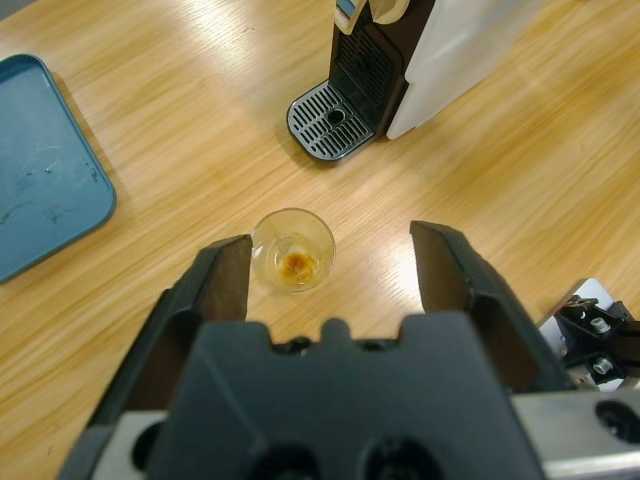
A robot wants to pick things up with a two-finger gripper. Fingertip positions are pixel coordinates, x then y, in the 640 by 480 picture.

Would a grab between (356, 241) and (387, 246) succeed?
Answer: No

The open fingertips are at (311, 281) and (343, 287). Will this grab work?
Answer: No

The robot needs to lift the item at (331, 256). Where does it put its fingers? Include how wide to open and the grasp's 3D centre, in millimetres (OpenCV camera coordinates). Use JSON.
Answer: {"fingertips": [[317, 257], [342, 261]], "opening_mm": 28, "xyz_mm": [4, 0, 323]}

